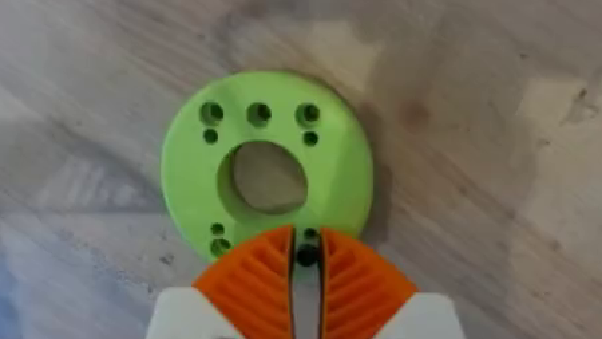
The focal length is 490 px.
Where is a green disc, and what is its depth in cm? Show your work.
Location: (270, 106)
Opposite edges: (162, 177), (366, 142)
Size in the image = √((366 - 162)² + (177 - 142)²) = 207 px
Physical size ≈ 8.4 cm
Distance from the camera = focal length × physical size / size in the image = 490 × 8.4 / 207 = 19.9 cm
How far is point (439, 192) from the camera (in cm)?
20.9
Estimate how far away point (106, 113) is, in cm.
22.4
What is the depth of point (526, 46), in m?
0.186
